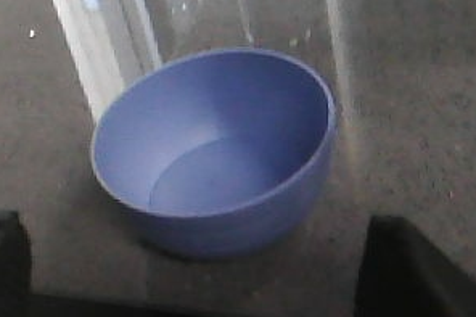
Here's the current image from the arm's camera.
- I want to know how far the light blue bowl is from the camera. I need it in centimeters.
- 52.8 centimetres
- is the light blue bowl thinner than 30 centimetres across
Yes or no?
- yes
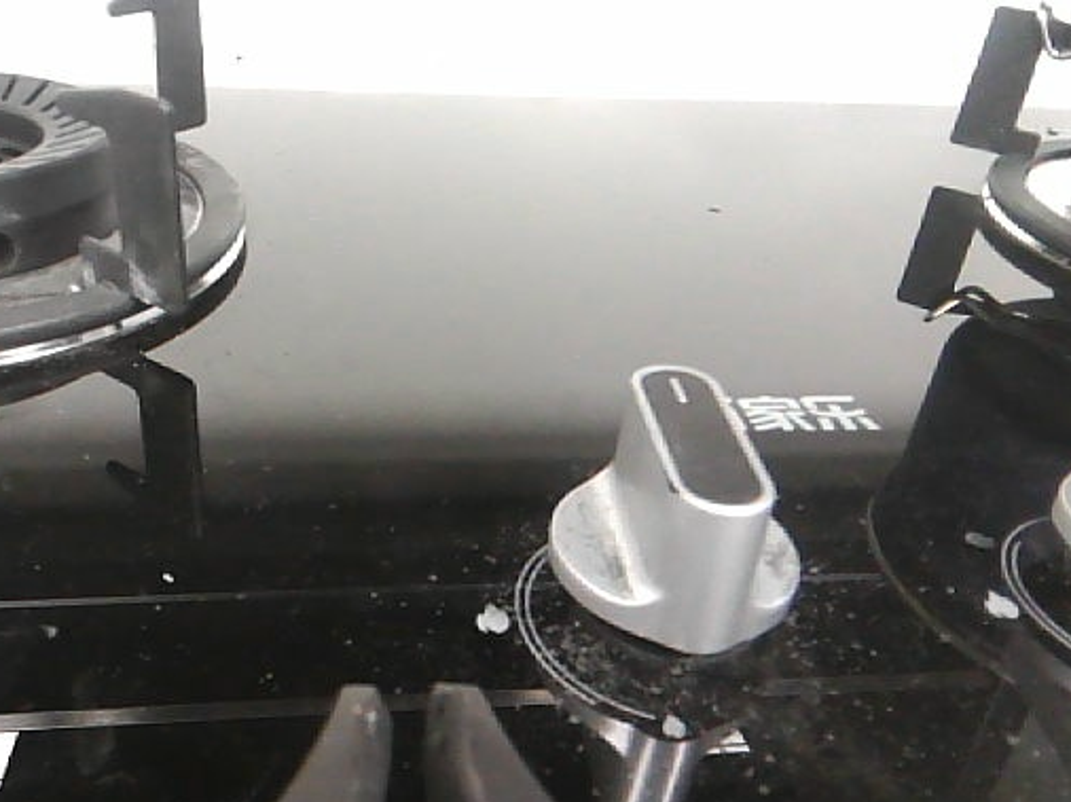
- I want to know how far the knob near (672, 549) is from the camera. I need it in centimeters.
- 16.4 centimetres
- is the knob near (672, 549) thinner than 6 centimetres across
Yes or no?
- yes
